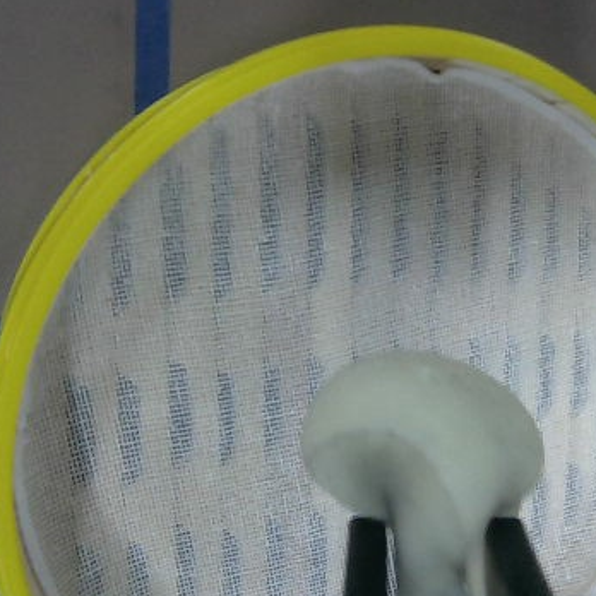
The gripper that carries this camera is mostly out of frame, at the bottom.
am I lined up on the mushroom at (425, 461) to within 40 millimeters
Yes.
